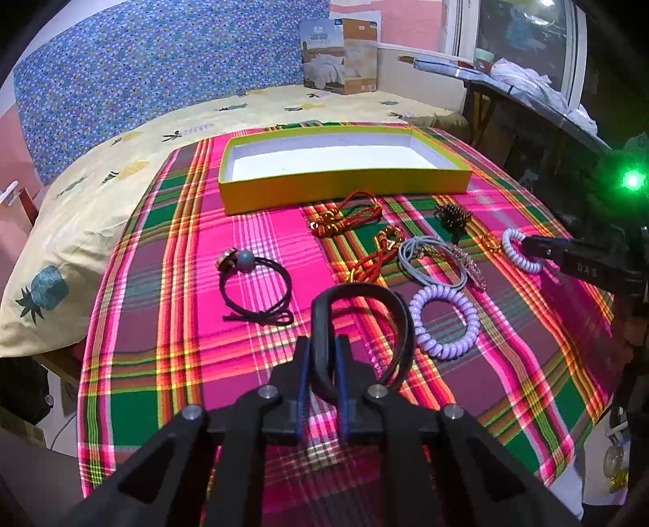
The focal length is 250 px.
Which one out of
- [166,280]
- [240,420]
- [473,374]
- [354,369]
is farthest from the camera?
[166,280]

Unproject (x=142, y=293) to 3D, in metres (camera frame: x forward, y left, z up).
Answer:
(0.154, 0.135, -0.012)

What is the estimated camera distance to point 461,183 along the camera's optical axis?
24.5cm

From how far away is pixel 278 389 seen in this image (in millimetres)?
77

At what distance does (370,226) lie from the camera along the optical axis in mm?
206

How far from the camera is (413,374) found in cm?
12.4

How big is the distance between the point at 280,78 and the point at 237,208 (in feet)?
5.15

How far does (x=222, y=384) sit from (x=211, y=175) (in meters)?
0.26

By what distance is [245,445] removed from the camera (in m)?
0.05

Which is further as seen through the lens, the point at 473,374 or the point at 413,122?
the point at 413,122

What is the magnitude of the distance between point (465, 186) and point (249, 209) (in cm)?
24.6

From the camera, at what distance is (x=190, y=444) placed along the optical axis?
49 mm

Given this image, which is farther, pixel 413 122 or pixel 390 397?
pixel 413 122

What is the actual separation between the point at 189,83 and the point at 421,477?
1.55 m

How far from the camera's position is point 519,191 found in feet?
0.96

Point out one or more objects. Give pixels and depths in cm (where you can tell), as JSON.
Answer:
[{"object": "grey band", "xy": [430, 260]}, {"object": "bead", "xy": [245, 260], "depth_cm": 16.6}, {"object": "ironing board", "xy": [507, 85]}, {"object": "lilac coil tie", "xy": [444, 320]}, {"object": "yellow pineapple bedsheet", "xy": [102, 195]}, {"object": "yellow box", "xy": [345, 187], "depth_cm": 22.0}]

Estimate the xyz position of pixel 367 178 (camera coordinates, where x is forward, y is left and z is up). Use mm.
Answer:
(217, -44, 94)

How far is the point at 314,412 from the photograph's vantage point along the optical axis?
0.365ft
